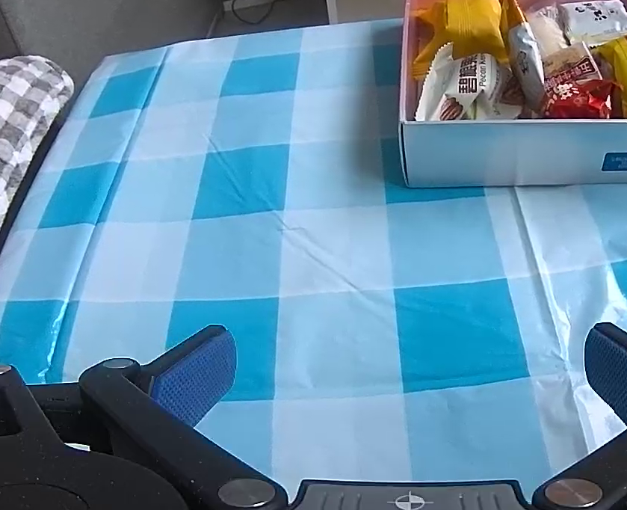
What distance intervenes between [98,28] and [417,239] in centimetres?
45.9

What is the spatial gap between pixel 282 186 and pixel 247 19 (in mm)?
930

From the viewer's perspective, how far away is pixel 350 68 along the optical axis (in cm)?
38.4

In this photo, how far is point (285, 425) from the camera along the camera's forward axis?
22.9 cm

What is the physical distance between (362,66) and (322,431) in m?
0.26

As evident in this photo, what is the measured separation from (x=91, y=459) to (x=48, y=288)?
25.4 centimetres

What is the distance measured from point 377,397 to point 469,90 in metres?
0.16

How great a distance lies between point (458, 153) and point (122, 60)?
1.045 ft

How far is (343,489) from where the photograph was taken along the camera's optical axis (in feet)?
0.21

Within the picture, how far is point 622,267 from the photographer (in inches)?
9.60

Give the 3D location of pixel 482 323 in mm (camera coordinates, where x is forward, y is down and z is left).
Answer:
(243, 32, -75)

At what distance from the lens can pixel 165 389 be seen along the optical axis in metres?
0.11

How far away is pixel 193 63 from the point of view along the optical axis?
0.42 meters

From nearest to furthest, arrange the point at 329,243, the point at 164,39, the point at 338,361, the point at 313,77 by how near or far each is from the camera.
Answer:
the point at 338,361 < the point at 329,243 < the point at 313,77 < the point at 164,39

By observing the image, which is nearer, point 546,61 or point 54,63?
point 546,61

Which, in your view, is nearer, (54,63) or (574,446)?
(574,446)

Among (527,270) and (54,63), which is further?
(54,63)

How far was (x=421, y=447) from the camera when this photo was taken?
8.39 inches

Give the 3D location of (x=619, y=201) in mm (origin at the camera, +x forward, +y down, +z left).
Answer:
(267, -27, -163)

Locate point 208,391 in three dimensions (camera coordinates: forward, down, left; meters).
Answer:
(0.129, 0.032, 0.026)

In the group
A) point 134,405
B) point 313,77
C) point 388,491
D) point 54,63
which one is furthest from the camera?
point 54,63

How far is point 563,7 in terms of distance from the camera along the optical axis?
0.35m

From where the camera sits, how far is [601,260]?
24.9 cm
